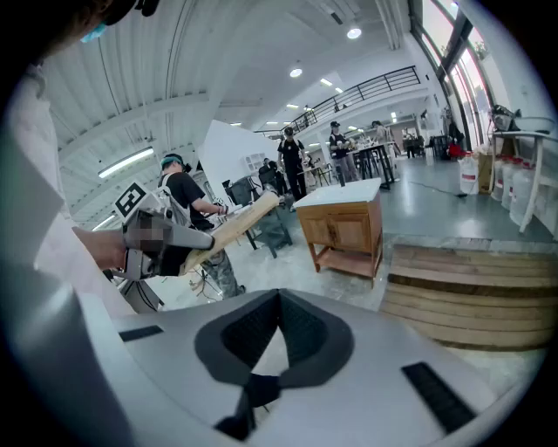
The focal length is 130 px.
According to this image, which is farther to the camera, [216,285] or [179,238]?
[216,285]

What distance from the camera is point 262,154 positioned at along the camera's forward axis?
15.364 feet

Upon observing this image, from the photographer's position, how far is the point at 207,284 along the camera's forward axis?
1825 mm

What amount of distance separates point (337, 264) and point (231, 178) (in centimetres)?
352.3

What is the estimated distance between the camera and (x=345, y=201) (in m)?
0.737

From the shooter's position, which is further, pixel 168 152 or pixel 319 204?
pixel 168 152

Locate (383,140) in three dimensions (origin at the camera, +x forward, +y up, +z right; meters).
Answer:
(2.646, 2.212, 2.729)

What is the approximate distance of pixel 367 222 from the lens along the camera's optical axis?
2.263 feet

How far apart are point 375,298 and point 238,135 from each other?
517.2 centimetres

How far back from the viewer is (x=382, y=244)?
3.319 feet

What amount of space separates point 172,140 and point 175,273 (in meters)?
3.623

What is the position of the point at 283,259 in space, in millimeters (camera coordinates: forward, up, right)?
(1766, -491, 40)

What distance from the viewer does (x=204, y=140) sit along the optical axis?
264.2 centimetres

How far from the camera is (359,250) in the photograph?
82.3cm

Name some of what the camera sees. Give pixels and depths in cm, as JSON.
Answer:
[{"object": "tube", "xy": [241, 220], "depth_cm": 21.6}]

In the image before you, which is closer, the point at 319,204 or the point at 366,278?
the point at 319,204

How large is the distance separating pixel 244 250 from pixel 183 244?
2.434 metres

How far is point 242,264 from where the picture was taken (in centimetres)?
202.5
